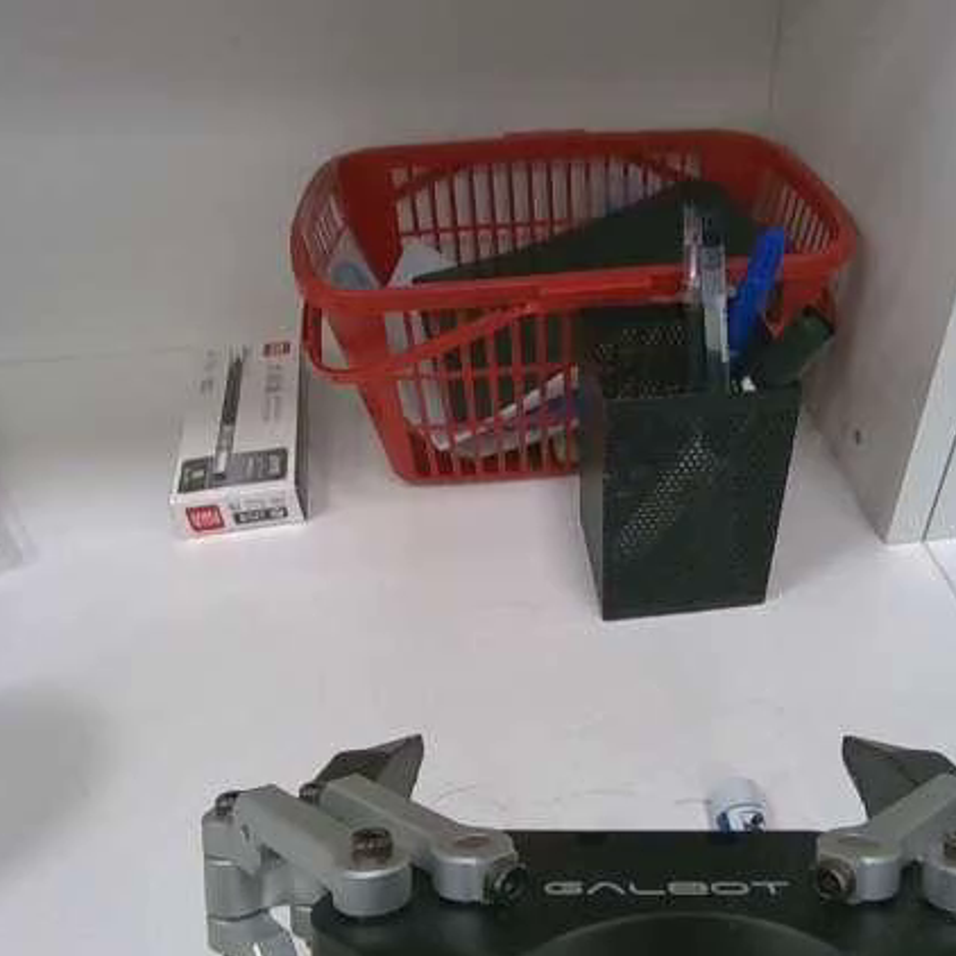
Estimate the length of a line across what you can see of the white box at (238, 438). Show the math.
Actual size ≈ 6.2 cm
Edges: (182, 438), (304, 438)
Size in pixels = 304 - 182 = 122 px
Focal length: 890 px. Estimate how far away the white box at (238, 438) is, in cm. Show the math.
Depth = focal length * actual size / size in pixels = 890 * 6.2 / 122 = 45.2 cm
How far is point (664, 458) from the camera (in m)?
0.32
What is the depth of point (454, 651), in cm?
36.5
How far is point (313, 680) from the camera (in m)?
0.35
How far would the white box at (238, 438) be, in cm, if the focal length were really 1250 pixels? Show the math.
Depth = focal length * actual size / size in pixels = 1250 * 6.2 / 122 = 63.5 cm
